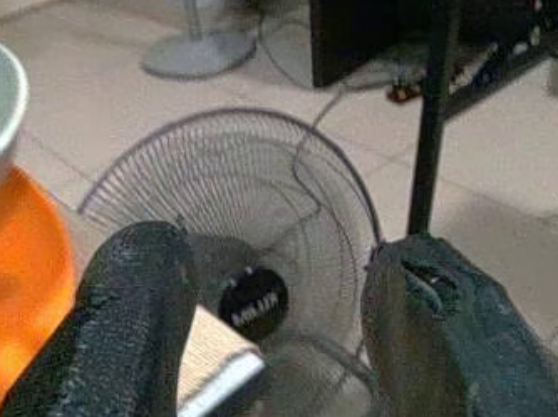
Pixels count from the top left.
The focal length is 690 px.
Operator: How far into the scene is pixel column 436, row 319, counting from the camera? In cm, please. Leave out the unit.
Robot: 7.3
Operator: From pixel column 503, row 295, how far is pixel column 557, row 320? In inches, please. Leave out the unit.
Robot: 44.2
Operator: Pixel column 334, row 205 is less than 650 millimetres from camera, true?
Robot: no
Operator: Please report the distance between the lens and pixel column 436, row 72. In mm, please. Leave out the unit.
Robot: 789
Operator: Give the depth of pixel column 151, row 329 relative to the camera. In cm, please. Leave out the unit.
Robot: 7.0
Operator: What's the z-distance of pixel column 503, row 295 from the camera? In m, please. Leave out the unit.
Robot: 0.077
